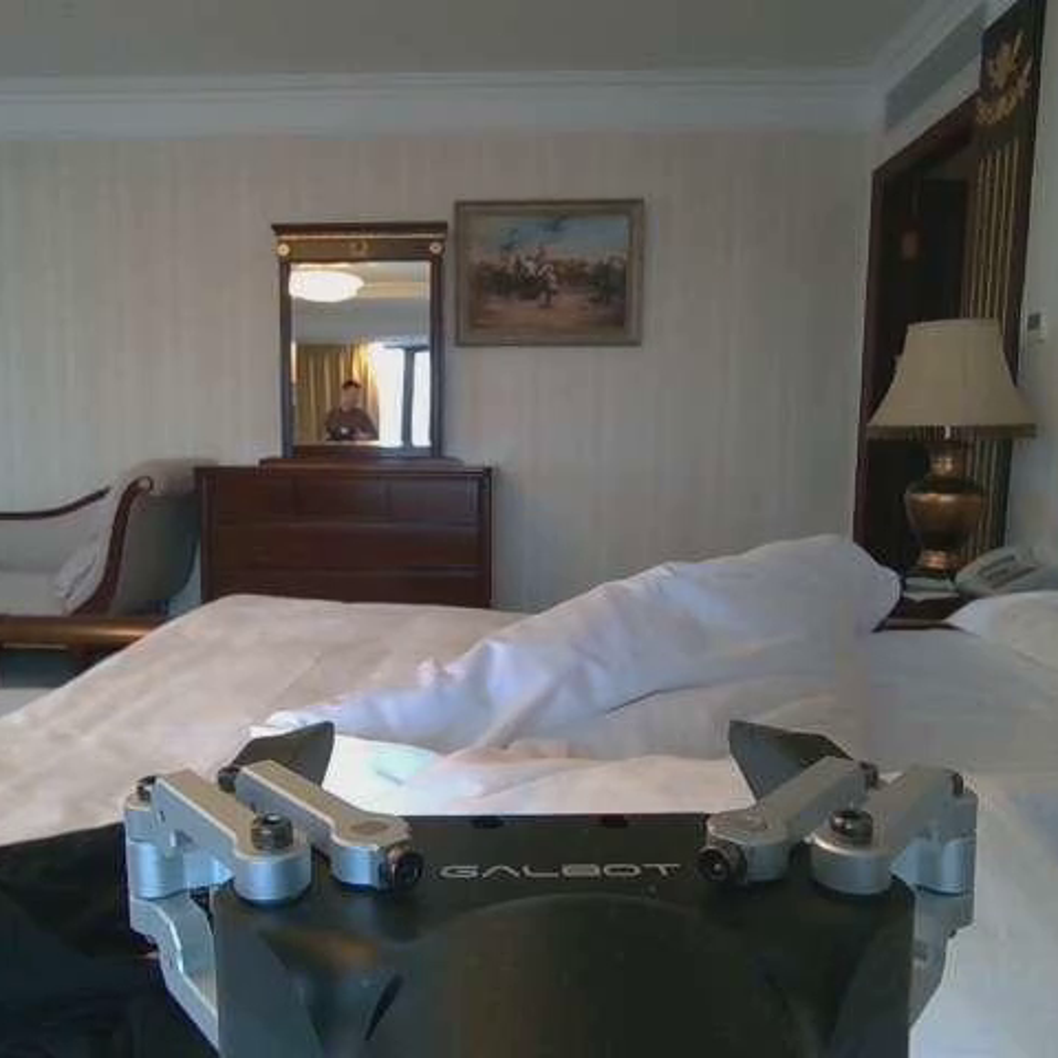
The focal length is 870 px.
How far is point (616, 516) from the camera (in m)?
3.591
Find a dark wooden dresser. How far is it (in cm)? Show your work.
Pixel: (309, 530)
Edge pixels: (201, 534), (490, 534)
Size in the image = 490 − 201 = 289 px
True size ≈ 107.6 cm
Distance = focal length × true size / size in the image = 870 × 107.6 / 289 = 323.9 cm
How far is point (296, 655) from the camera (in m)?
1.399
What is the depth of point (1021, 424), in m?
2.220
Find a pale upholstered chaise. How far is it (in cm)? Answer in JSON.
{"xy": [113, 552], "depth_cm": 301.4}
